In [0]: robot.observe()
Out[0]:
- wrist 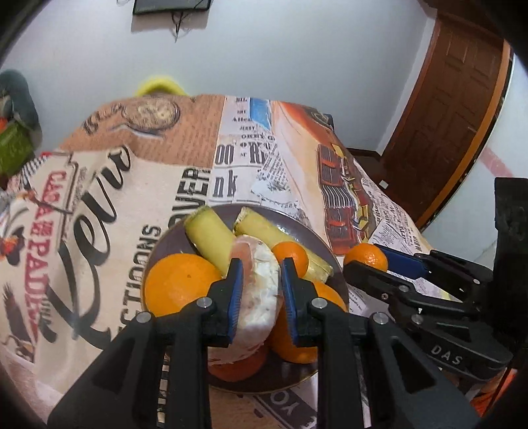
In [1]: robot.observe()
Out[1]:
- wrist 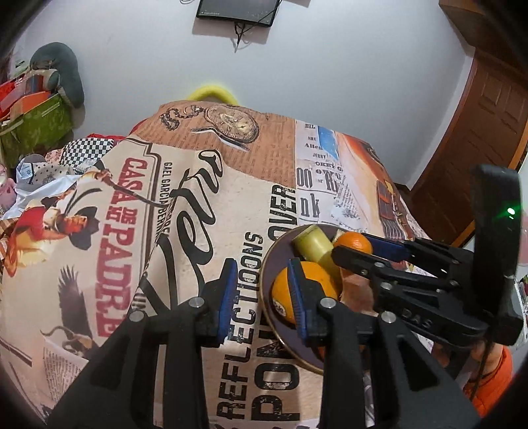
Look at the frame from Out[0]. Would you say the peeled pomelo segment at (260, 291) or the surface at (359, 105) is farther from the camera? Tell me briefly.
The surface at (359, 105) lies farther out.
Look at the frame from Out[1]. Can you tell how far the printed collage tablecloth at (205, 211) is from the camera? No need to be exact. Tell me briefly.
10 inches.
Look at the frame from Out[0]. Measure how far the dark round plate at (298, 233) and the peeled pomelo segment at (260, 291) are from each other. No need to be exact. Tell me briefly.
They're about 5 inches apart.
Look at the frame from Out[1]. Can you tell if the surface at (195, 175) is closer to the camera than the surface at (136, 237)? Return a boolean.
false
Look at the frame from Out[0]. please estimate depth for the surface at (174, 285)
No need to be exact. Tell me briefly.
It's about 5 inches away.
